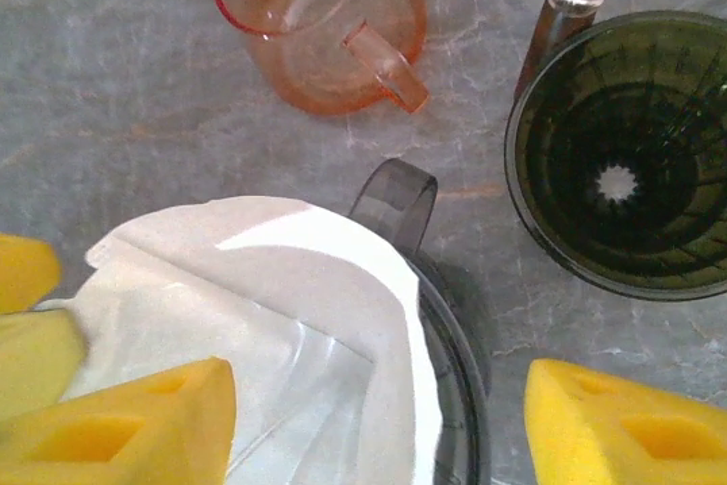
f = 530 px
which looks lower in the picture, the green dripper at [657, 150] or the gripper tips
The gripper tips
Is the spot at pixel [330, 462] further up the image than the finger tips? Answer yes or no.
No
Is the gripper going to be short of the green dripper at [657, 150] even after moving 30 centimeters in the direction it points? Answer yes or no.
No
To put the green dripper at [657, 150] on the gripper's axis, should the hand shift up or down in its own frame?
Down
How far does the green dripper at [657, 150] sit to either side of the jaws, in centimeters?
Right: 13.0 centimeters
